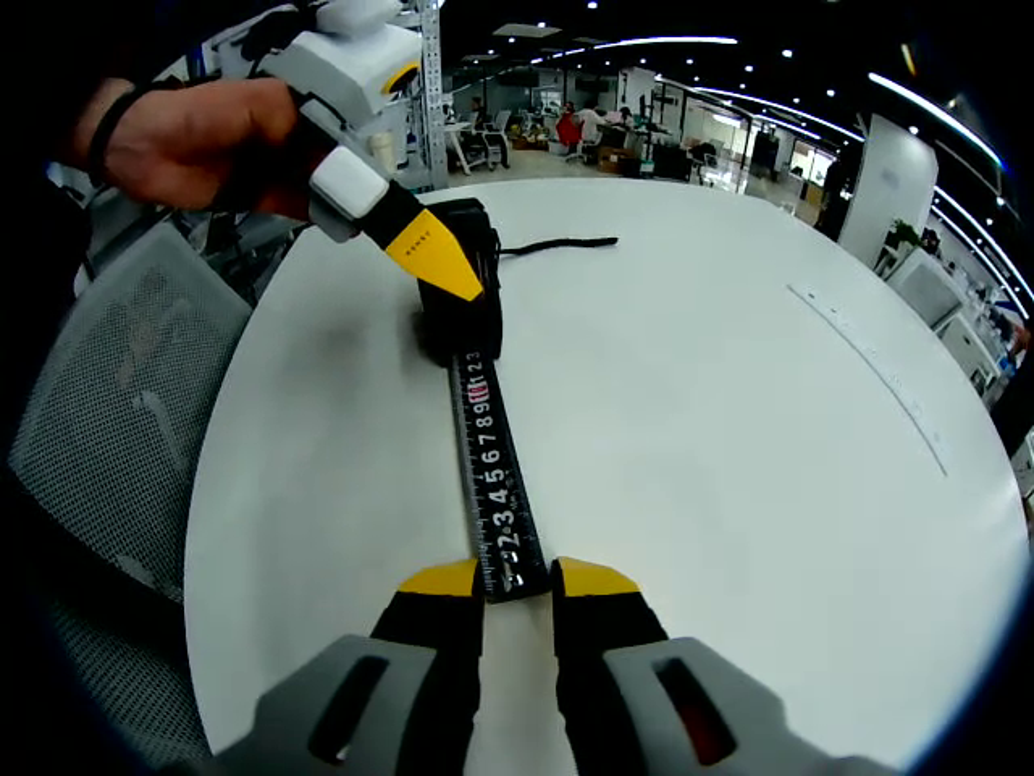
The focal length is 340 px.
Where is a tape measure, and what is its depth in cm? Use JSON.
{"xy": [514, 569], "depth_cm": 10.8}
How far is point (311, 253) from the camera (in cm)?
35.0
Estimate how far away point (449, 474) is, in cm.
15.5
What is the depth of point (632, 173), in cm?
347.0
